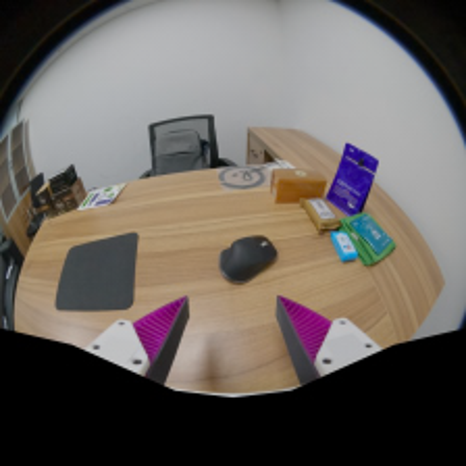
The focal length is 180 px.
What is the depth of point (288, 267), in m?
0.347
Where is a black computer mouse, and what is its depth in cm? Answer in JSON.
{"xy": [246, 259], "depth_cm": 31.8}
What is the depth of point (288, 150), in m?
0.840
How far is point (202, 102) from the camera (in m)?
1.301
